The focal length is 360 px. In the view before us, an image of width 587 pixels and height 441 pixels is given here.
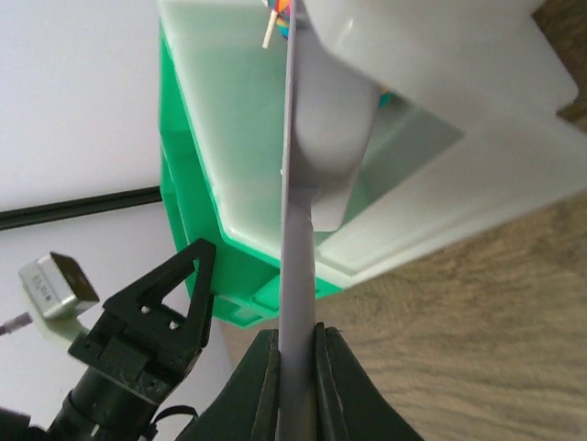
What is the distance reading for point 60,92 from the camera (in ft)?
1.503

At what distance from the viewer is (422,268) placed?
0.169m

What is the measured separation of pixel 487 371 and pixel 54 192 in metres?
0.769

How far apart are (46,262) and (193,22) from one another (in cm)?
19.4

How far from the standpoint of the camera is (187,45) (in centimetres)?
17.9

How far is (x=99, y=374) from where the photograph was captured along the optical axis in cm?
23.0

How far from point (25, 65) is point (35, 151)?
0.614ft

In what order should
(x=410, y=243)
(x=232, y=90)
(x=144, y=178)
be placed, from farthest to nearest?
1. (x=144, y=178)
2. (x=232, y=90)
3. (x=410, y=243)

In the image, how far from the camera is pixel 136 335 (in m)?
0.226

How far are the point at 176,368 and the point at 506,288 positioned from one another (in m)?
0.191

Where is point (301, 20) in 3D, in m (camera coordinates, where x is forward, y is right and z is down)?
(0.090, 0.002, -0.051)

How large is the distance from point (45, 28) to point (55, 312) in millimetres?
309

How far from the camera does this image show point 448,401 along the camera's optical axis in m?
0.171

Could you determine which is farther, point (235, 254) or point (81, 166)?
point (81, 166)

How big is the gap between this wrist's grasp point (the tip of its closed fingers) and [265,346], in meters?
0.018

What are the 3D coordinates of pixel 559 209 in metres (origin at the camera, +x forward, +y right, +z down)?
(0.110, 0.083, -0.004)

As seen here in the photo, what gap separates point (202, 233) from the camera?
10.82 inches

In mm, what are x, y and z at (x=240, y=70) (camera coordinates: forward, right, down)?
(183, -26, -77)

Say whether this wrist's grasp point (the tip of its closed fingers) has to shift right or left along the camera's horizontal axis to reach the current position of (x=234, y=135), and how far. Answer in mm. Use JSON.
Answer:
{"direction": "left", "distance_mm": 29}

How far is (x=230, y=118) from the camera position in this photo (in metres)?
0.172

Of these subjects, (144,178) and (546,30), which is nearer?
(546,30)

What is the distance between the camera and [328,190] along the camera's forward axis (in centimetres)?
11.3

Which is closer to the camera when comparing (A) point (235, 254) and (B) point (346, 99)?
(B) point (346, 99)

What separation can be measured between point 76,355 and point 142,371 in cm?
4.0

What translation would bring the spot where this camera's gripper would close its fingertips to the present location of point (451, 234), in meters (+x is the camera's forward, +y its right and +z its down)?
(0.014, 0.047, -0.030)

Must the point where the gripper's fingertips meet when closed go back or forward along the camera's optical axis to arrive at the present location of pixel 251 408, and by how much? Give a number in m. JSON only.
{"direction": "back", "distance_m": 0.038}

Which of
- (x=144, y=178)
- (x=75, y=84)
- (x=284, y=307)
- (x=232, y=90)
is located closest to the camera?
(x=284, y=307)
